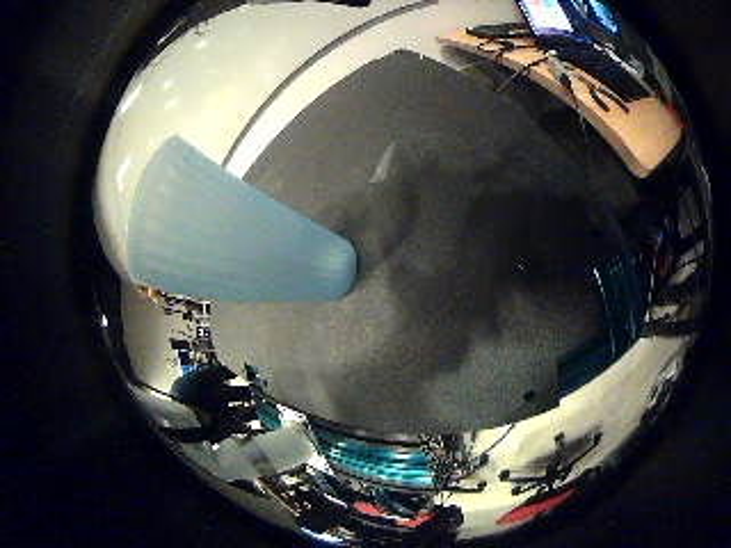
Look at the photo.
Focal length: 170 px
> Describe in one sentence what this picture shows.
A fisheye view of an indoor workspace shows a smooth tapered object reaching in from the left over a large dark surface, with a desk, cables and clutter around the edges.
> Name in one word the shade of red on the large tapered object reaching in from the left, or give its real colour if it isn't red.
Blue
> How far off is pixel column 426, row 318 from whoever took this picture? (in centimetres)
13 cm.
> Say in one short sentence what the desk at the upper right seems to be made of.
The desk seems to be made of light brown wood or a wood-look laminate.
